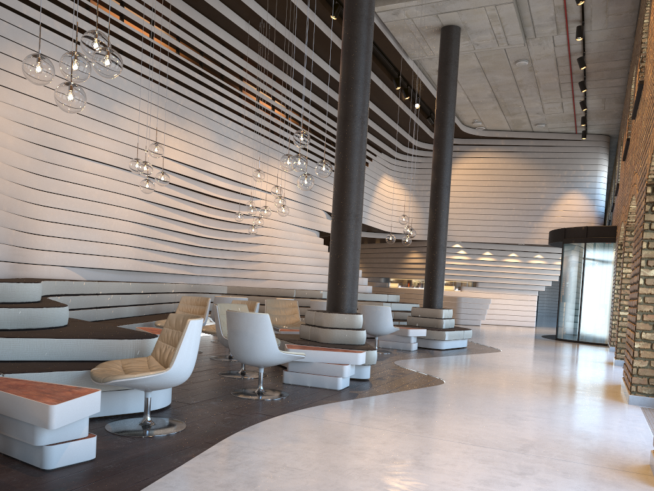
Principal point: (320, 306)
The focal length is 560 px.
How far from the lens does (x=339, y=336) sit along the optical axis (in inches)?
256

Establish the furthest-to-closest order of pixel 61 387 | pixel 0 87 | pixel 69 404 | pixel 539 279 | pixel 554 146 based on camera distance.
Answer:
pixel 539 279 → pixel 554 146 → pixel 0 87 → pixel 61 387 → pixel 69 404

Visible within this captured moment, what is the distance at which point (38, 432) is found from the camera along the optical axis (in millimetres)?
2867

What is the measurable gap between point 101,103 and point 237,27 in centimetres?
340

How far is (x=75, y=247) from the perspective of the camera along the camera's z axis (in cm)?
738

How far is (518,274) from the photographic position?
62.7 feet

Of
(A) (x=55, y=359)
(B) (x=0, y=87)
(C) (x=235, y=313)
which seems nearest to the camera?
(A) (x=55, y=359)

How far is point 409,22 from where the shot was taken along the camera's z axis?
10.5 metres

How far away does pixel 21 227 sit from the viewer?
6419 mm

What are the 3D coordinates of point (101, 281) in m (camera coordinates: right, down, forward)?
(-2.95, -0.33, 7.57)

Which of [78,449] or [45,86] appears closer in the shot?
[78,449]

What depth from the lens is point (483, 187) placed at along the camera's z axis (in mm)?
18087

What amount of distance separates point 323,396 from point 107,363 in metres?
2.06

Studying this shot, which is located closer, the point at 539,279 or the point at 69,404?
the point at 69,404

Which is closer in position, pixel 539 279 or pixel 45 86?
pixel 45 86

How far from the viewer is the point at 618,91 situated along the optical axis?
45.0ft

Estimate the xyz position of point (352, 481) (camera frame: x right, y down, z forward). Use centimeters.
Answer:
(17, 92, 296)

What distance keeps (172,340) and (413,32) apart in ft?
30.4

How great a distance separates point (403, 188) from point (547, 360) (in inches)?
408

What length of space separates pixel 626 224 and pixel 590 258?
15.0ft

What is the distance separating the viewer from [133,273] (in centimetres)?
883

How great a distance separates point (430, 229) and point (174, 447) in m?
8.26

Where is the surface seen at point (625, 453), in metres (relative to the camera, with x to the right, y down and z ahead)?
(2.07, 1.00, 3.83)
